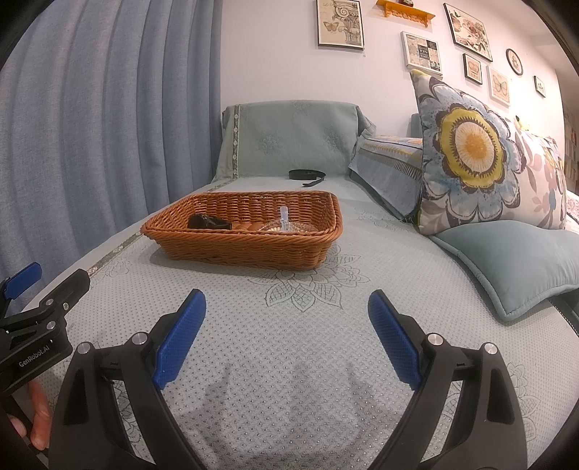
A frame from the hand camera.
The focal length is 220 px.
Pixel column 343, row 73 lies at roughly 1.098 m from the camera.
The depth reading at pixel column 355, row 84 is 1.120 m.
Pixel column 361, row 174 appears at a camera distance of 0.955 m.
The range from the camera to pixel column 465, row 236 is 0.315 m.
